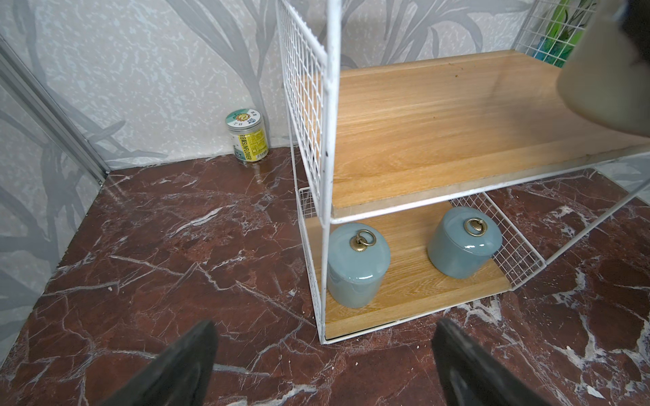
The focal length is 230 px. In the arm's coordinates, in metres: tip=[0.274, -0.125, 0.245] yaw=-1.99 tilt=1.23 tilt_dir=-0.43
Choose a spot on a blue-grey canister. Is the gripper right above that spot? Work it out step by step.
Blue-grey canister: pixel (468, 239)
Going straight down, the gripper lands at: (318, 397)
Error right in the picture ≈ 0.194 m
Error up in the picture ≈ 0.144 m
Picture right, in the arm's axes = (cos(yaw), sin(yaw)) = (cos(-1.99), sin(-1.99)) = (-0.407, -0.913)
Picture up, in the arm's axes = (-sin(yaw), cos(yaw)) = (0.913, -0.407)
Move = error right × picture right + error up × picture up = 0.194 × (-0.407, -0.913) + 0.144 × (0.913, -0.407) = (0.053, -0.236) m
New position = tip + move = (0.274, -0.125) + (0.053, -0.236) = (0.327, -0.361) m
Length of the move = √(0.053² + (-0.236)²) = 0.242 m
Lined up (within 0.02 m)? 0.242 ≥ 0.02, so no
